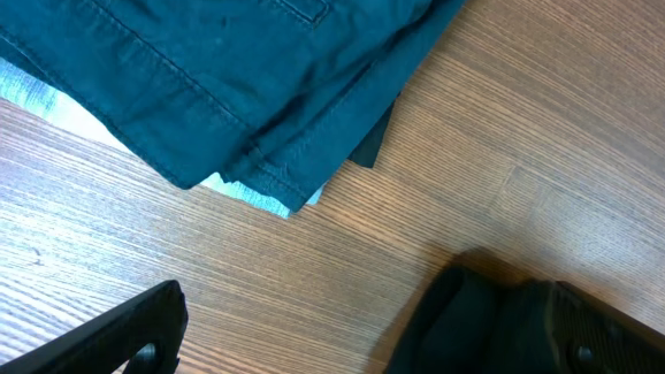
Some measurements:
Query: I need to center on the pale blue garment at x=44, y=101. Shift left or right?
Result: left
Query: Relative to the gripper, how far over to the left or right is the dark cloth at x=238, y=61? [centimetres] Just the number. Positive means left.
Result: +5.6
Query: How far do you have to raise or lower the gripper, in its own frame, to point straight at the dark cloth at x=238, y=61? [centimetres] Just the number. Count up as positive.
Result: +4.3
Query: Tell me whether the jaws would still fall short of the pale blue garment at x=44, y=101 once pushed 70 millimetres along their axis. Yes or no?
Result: yes
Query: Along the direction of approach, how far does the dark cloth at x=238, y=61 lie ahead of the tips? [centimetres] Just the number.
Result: 9.4
